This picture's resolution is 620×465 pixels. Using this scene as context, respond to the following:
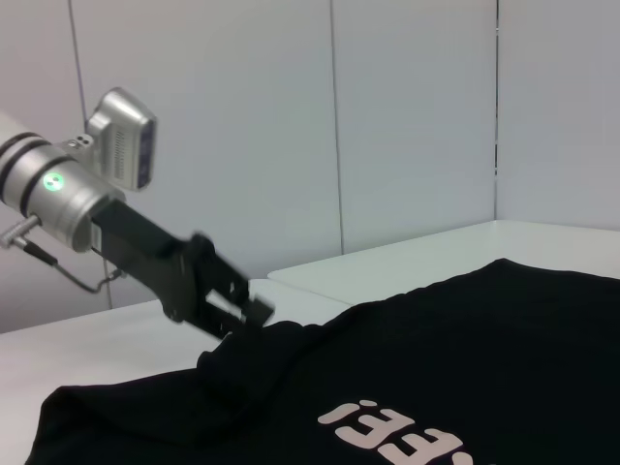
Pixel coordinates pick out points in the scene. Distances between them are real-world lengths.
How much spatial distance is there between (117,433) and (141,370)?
0.134 meters

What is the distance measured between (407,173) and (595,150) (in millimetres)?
335

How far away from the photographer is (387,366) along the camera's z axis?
53.5 cm

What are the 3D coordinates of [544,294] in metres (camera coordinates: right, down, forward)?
(0.282, 0.076, 0.728)

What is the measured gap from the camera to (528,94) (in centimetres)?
114.7

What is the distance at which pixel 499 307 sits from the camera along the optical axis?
2.268 ft

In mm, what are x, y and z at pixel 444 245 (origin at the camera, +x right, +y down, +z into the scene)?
(232, 22, 1065)

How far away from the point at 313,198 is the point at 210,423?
0.614 meters

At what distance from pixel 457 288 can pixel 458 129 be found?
0.481 metres

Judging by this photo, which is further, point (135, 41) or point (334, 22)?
point (334, 22)

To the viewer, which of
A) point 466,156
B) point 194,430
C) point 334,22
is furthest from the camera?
point 466,156

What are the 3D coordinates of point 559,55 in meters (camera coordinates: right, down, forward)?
(0.447, -0.327, 1.088)

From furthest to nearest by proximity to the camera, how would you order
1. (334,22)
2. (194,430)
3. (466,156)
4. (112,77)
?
1. (466,156)
2. (334,22)
3. (112,77)
4. (194,430)

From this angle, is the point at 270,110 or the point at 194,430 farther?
the point at 270,110

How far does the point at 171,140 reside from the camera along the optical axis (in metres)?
0.874

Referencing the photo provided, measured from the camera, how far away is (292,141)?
976 mm

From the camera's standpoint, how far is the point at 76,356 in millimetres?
622

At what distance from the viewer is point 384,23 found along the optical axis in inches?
40.51

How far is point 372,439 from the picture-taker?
41.3 centimetres

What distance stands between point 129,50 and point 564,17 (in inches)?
29.96

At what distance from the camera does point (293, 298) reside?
0.788 meters

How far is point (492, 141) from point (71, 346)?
903mm

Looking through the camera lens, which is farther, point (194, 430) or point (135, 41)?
point (135, 41)
